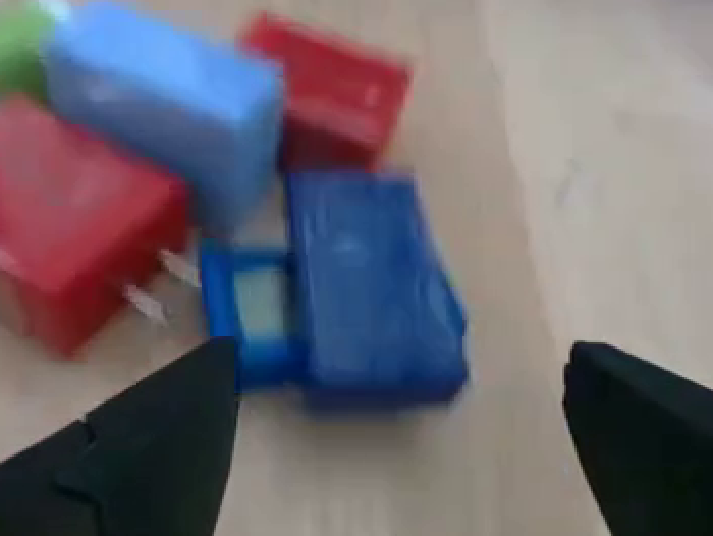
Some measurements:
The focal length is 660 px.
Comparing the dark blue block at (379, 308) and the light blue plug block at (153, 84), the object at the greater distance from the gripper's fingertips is the light blue plug block.
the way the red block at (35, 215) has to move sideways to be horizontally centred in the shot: right.
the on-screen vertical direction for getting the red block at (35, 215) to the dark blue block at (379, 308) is down
